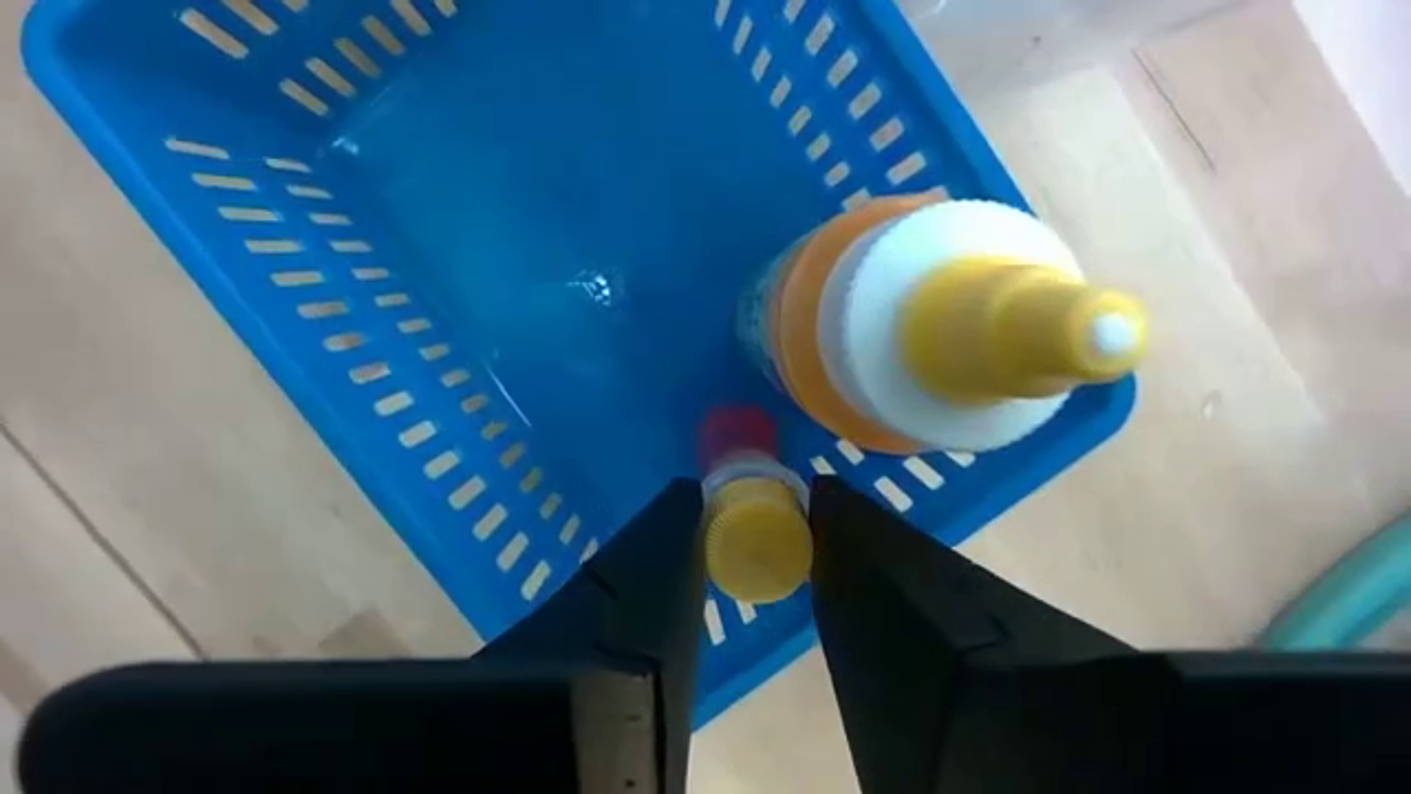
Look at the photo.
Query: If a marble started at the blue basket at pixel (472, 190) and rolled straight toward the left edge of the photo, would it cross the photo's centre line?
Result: no
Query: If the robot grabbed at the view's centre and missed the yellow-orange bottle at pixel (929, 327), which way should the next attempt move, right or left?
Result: right
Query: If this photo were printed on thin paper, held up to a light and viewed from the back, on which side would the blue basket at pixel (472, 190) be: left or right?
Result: right
